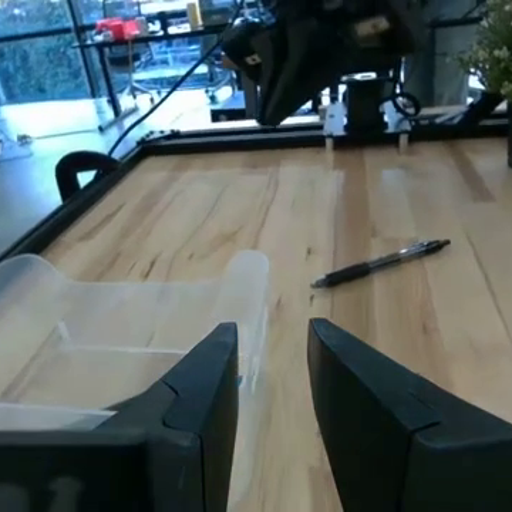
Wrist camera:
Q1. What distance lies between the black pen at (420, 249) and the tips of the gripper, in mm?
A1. 351mm

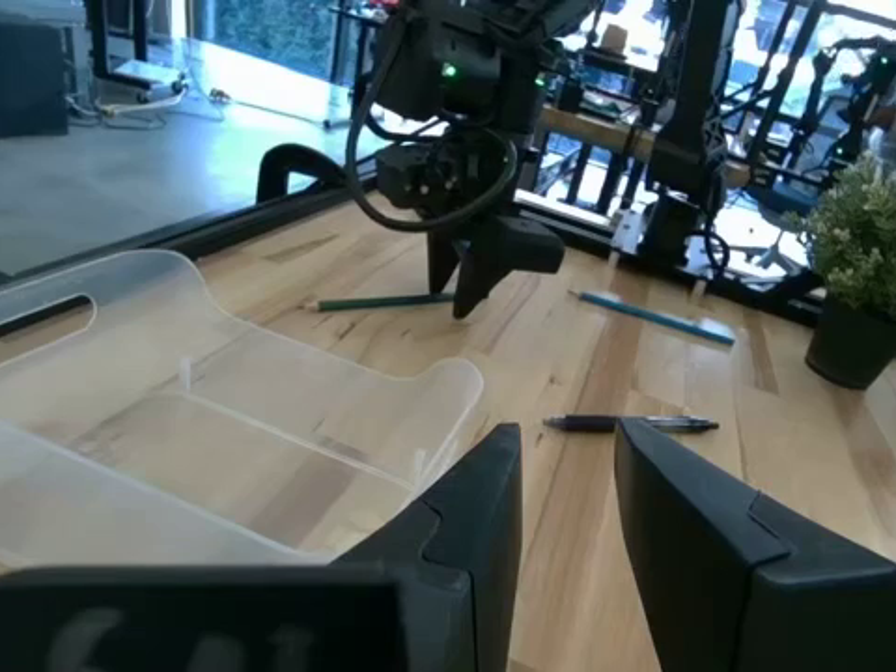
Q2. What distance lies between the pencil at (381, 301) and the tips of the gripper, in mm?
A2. 410mm

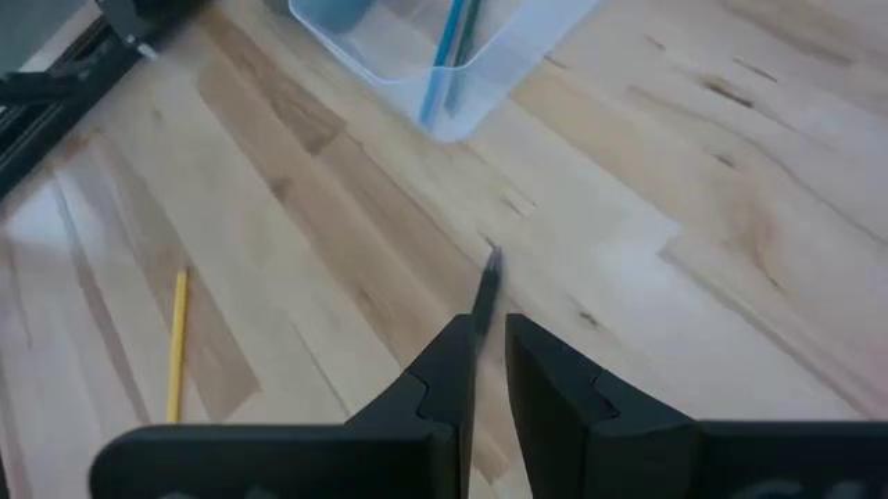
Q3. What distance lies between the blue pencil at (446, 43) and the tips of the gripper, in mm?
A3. 286mm

